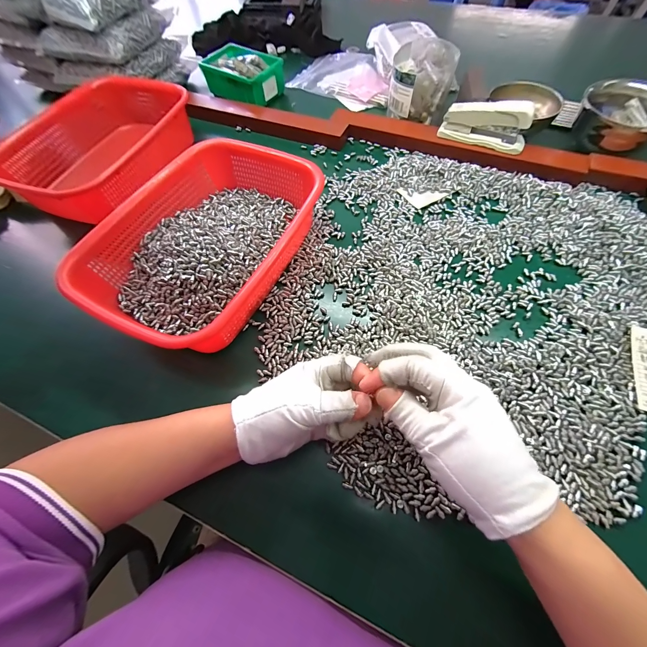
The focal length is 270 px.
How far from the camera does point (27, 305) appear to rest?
22.55 inches

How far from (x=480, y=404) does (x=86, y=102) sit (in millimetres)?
739

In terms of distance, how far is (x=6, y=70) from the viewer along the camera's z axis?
2.879 ft

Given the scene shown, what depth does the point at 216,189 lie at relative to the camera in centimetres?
41.8

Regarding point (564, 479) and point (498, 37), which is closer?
point (564, 479)

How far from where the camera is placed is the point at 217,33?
2.150 feet

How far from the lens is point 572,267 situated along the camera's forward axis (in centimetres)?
34.5

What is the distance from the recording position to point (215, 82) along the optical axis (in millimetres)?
557

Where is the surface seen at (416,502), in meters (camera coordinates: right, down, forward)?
(0.081, 0.156, 0.239)

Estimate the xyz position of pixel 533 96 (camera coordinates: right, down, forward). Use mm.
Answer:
(340, -367, 443)

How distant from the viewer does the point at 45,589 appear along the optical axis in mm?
170

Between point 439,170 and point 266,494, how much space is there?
49.2 centimetres

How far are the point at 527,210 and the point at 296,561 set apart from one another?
51.3 cm

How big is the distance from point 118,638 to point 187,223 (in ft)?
1.239

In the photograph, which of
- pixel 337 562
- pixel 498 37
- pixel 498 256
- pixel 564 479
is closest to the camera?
pixel 564 479

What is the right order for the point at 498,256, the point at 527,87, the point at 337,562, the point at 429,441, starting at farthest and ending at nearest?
the point at 527,87
the point at 498,256
the point at 337,562
the point at 429,441

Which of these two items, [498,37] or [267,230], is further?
[498,37]

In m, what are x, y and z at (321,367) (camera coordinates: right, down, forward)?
(-0.002, 0.037, 0.230)

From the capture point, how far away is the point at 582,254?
34.8 centimetres

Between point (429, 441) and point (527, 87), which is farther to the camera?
point (527, 87)

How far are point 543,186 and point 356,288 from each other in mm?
307

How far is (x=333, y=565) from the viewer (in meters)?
0.270

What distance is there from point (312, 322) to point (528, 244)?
0.304 metres
